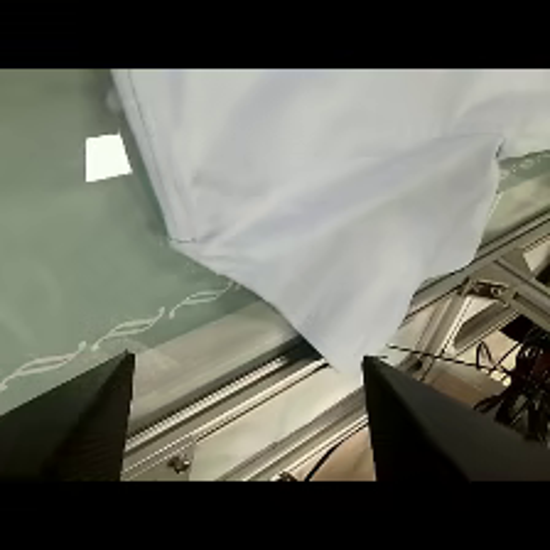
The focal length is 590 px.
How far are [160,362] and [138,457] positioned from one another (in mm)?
69

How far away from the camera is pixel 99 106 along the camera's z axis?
6.66 inches

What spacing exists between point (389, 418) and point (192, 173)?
0.13 metres

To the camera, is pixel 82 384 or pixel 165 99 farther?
pixel 165 99

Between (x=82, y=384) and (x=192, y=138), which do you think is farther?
(x=192, y=138)

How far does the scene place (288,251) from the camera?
0.899 feet

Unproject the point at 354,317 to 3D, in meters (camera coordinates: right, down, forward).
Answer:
(0.060, 0.020, 0.358)

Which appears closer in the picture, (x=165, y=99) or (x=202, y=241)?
(x=165, y=99)

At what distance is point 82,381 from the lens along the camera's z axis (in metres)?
0.10

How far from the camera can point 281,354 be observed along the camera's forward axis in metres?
0.34

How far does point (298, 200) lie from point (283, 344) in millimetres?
108

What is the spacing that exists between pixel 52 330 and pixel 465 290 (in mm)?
316

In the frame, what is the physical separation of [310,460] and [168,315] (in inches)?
11.15

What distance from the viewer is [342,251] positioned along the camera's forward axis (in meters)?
0.31

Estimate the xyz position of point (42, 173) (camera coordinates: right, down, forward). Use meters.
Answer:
(-0.062, -0.032, 0.171)

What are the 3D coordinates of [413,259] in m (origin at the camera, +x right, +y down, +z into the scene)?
(0.101, -0.016, 0.377)

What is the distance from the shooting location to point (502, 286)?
16.83 inches

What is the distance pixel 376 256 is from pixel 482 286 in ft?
0.44

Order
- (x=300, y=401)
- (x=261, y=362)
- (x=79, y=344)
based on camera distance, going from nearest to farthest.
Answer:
(x=79, y=344) < (x=261, y=362) < (x=300, y=401)

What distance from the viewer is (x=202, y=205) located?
0.709 feet

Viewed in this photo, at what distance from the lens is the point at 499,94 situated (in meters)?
0.32

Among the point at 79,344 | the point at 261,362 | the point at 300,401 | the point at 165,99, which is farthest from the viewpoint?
the point at 300,401

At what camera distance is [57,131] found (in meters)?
0.17
